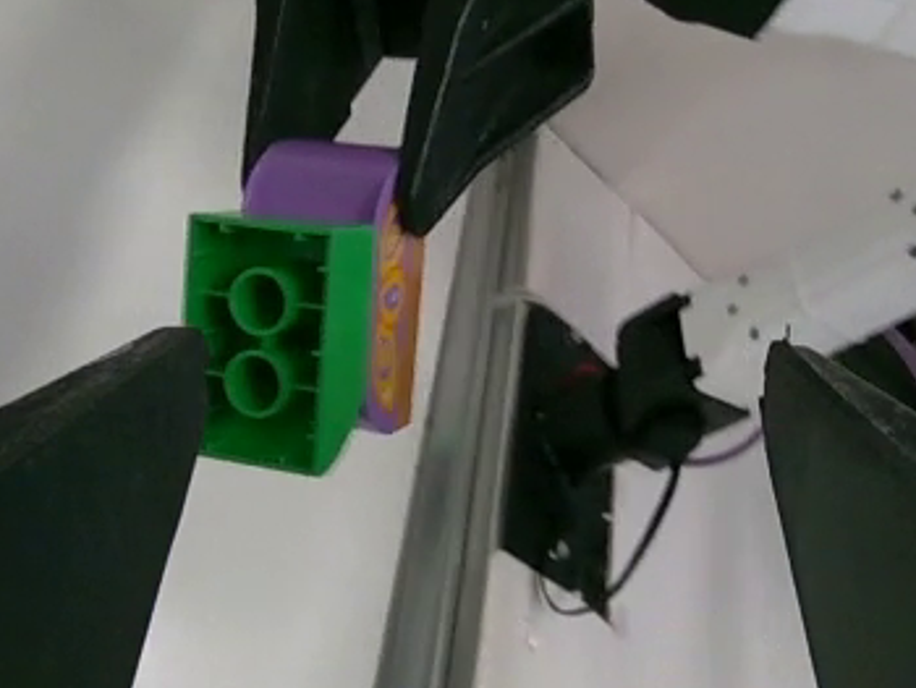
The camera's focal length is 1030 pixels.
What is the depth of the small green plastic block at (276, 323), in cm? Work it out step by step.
Physical size ≈ 4.6 cm
Opposite edges: (265, 463), (284, 223)
Size in the image = sqrt((284 - 265)^2 + (463 - 223)^2) = 241 px
Depth = focal length * physical size / size in the image = 1030 * 4.6 / 241 = 19.7 cm
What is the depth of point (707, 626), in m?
0.767
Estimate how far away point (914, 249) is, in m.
0.521
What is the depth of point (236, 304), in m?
0.195
